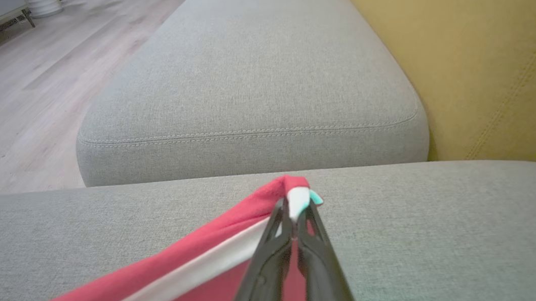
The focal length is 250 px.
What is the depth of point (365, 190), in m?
0.222
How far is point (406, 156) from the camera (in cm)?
37.3
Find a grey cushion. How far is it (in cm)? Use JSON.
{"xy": [263, 87], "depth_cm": 37.2}
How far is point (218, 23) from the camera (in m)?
0.534
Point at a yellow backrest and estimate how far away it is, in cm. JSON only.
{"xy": [501, 47], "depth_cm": 27.6}
